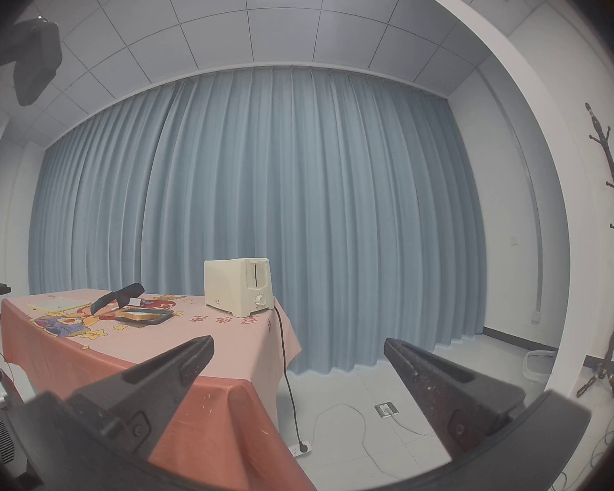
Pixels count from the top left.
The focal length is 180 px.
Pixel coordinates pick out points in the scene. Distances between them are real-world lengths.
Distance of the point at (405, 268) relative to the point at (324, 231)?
72 cm
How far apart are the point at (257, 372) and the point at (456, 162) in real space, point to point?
230 cm
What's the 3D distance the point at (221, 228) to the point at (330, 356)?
127 cm
